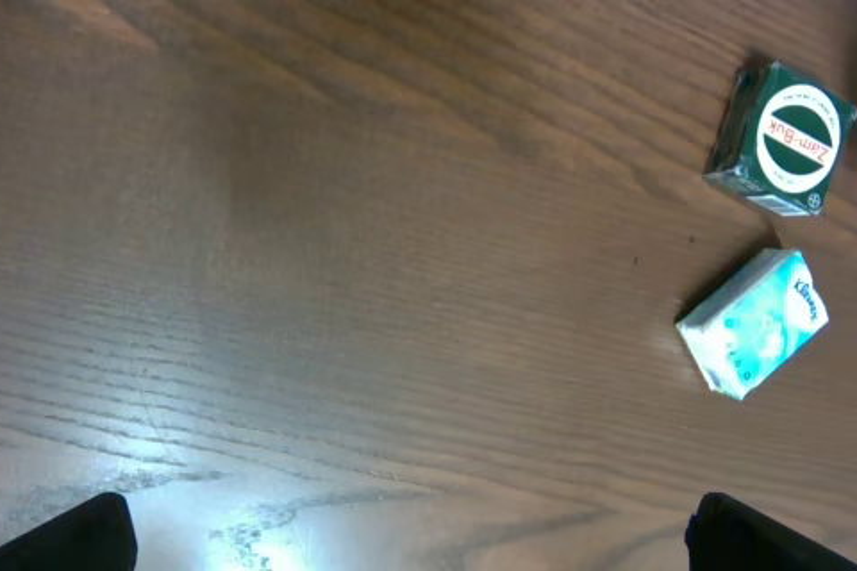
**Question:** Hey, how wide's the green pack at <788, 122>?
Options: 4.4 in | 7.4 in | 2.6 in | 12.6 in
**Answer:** 2.6 in

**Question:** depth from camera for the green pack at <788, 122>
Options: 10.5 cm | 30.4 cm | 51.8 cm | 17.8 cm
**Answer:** 30.4 cm

